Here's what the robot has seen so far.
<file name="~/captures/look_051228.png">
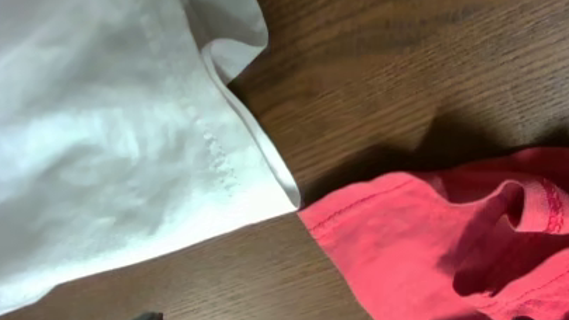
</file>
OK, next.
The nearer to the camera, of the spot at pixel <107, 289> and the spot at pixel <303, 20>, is the spot at pixel <303, 20>.
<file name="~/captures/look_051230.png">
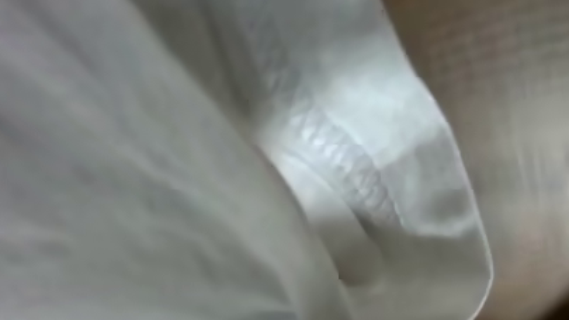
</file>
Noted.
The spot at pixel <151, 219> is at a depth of 3 inches.
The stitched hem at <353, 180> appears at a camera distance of 3 inches.
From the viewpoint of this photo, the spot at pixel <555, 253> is 3 inches away.
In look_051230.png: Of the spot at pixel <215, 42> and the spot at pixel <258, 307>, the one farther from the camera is the spot at pixel <258, 307>.
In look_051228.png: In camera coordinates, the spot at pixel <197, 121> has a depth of 7 inches.
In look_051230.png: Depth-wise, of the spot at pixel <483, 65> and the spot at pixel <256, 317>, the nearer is the spot at pixel <483, 65>.
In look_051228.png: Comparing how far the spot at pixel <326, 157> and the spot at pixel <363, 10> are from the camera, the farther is the spot at pixel <326, 157>.
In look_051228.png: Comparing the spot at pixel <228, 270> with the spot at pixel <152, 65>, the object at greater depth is the spot at pixel <228, 270>.
